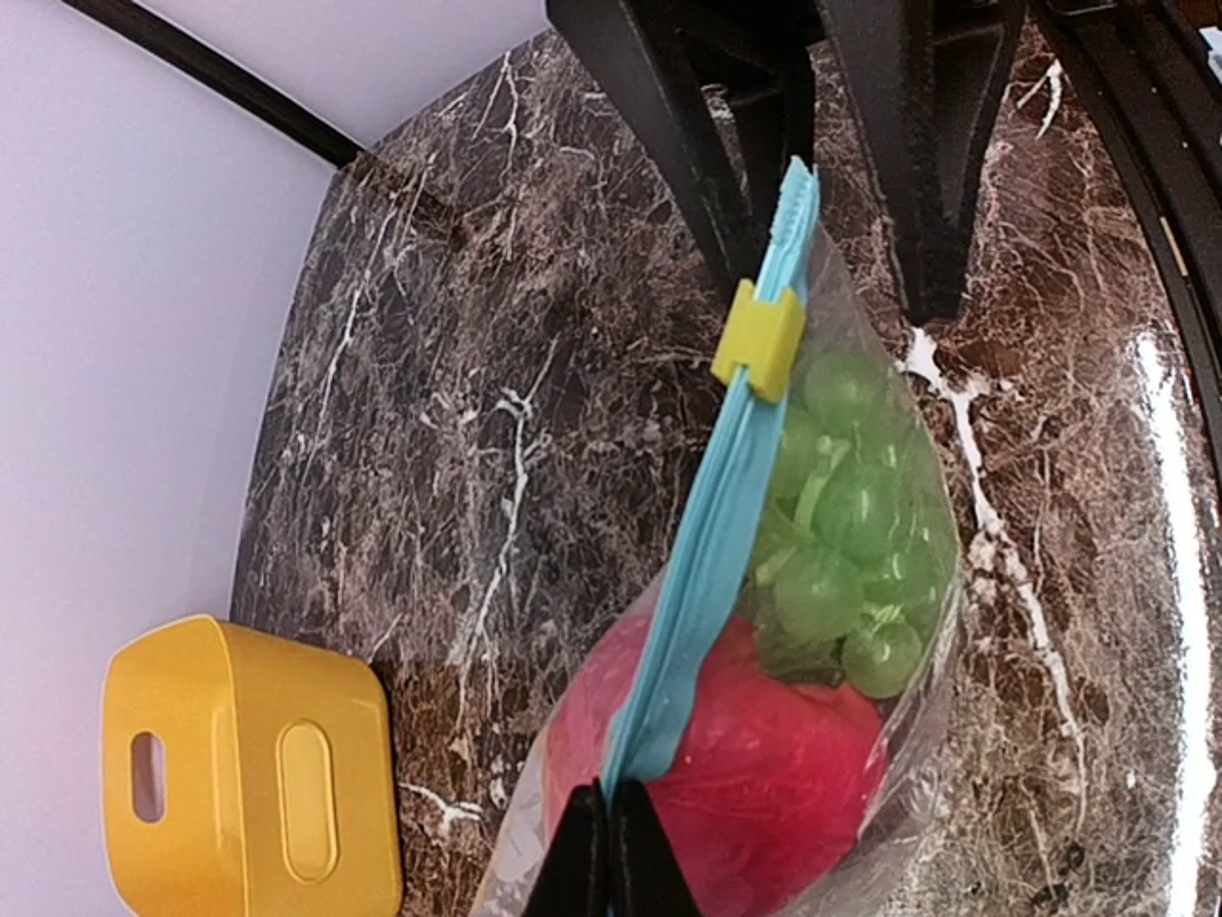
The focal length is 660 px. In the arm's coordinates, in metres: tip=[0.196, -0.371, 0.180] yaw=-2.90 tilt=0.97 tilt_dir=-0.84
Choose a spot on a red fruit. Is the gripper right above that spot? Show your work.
Red fruit: pixel (770, 784)
Going straight down, the gripper lands at: (861, 739)
Offset right in the picture ≈ 0.019 m (measured parallel to the ground, though from here the point appears left of the landing spot)
Offset up in the picture ≈ 0.002 m
Picture right, in the arm's axes = (cos(yaw), sin(yaw)) = (cos(-2.90), sin(-2.90)) = (-0.971, -0.239)
Picture up, in the arm's axes = (-sin(yaw), cos(yaw)) = (0.239, -0.971)
Move = offset right · picture right + offset up · picture up = 0.019 · (-0.971, -0.239) + 0.002 · (0.239, -0.971) = (-0.018, -0.006) m
Goal = tip + move = (0.196, -0.371) + (-0.018, -0.006) = (0.178, -0.377) m
Distance to move = √((-0.018)² + (-0.006)²) = 0.019 m
Lined up (within 0.02 m)? 0.019 < 0.02, so yes
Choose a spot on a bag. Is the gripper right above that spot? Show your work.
Bag: pixel (770, 686)
Going straight down, the gripper lands at: (861, 739)
Offset right in the picture ≈ 0.018 m (measured parallel to the ground, though from here the point appears left of the landing spot)
Offset up in the picture ≈ 0.019 m
Picture right, in the arm's axes = (cos(yaw), sin(yaw)) = (cos(-2.90), sin(-2.90)) = (-0.971, -0.239)
Picture up, in the arm's axes = (-sin(yaw), cos(yaw)) = (0.239, -0.971)
Move = offset right · picture right + offset up · picture up = 0.018 · (-0.971, -0.239) + 0.019 · (0.239, -0.971) = (-0.013, -0.023) m
Goal = tip + move = (0.196, -0.371) + (-0.013, -0.023) = (0.183, -0.394) m
Distance to move = √((-0.013)² + (-0.023)²) = 0.026 m
Lined up (within 0.02 m)? 0.026 ≥ 0.02, so no
